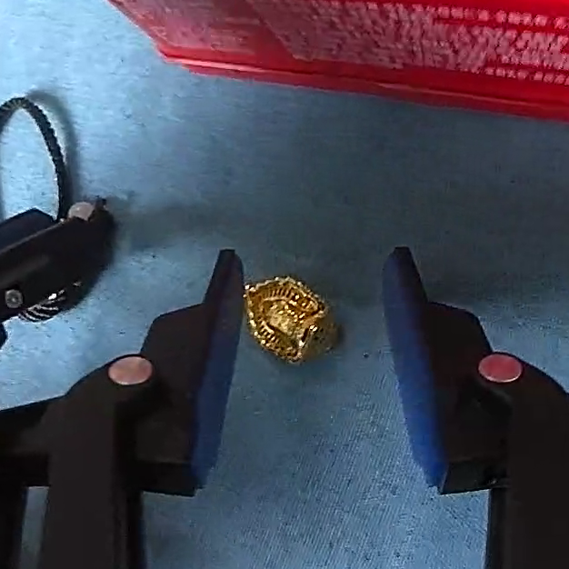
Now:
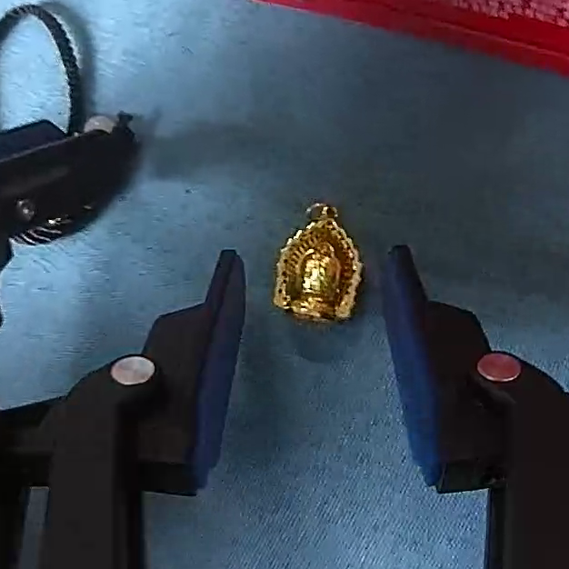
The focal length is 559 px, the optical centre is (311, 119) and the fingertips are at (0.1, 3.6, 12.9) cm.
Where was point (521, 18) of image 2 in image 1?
[412, 66]
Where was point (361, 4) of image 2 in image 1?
[276, 71]
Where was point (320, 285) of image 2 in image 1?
[288, 328]
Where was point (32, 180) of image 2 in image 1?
[19, 270]
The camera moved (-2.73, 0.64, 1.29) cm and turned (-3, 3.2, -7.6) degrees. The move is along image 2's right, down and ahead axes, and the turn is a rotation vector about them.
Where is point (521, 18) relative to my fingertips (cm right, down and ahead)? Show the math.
In image 1: (412, 66)
Lens distortion: significant, but it mostly cancels in the depth
Corrected for the turn = (412, 66) rotated by (3, -3.2, 7.6) degrees = (389, 49)
Shift in x = 389 - 521 = -132 px
Pixels from centre = 389 - 311 = 78 px
Depth = (focal length * move right - pixels from centre * move ahead) / shift = (559 * (-2.73) - 78 * 1.29) / (-132) = (-1526.07 - 100.62) / (-132) = -1626.69 / (-132) = 12.3 cm
Right of the camera ~ 4.9 cm
Down from the camera ~ -2.4 cm
Offset = (right, down, depth) - fingertips = (4.9, -2.4, 12.3) - (0.1, 3.6, 12.9) = (4.8, -6.0, -0.6) cm
Between the fingers? no
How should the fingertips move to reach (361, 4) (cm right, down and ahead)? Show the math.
In image 1: (276, 71)
Lens distortion: small
Corrected for the turn = (276, 71) rotated by (3, -3.2, 7.6) degrees = (253, 35)
Shift in x = 253 - 361 = -108 px
Pixels from centre = 253 - 311 = -58 px
Depth = (focal length * move right - pixels from centre * move ahead) / shift = (559 * (-2.73) - (-58) * 1.29) / (-108) = (-1526.07 - (-74.82)) / (-108) = -1451.25 / (-108) = 13.4 cm
Right of the camera = (x - centre x) * depth / focal length = (361 - 311) * 13.4 / 559 = 1.2 cm
Down from the camera = (y - centre y) * depth / focal length = (4 - 119) * 13.4 / 559 = -2.8 cm
Offset = (right, down, depth) - fingertips = (1.2, -2.8, 13.4) - (0.1, 3.6, 12.9) = (1.1, -6.4, 0.5) cm
Between the fingers? no
